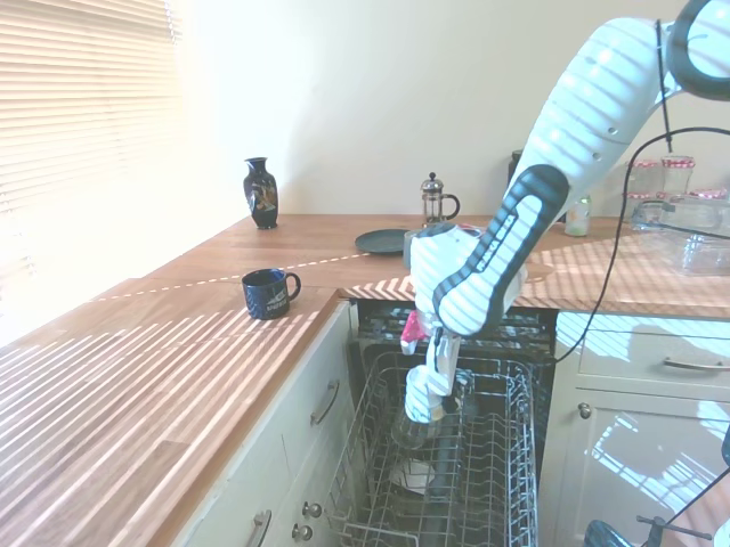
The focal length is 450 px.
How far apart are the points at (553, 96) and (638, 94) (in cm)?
8.7
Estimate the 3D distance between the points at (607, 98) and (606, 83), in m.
0.015
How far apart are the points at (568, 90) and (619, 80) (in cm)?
5.1
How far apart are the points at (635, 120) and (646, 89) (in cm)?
3.3
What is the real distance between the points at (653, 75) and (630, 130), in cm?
5.8
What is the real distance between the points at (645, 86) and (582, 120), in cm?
6.6
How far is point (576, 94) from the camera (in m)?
0.502
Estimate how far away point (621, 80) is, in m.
0.477
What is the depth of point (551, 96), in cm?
53.6
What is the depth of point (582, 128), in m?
0.507
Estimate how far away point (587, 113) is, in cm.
49.9
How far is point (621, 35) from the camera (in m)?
0.474
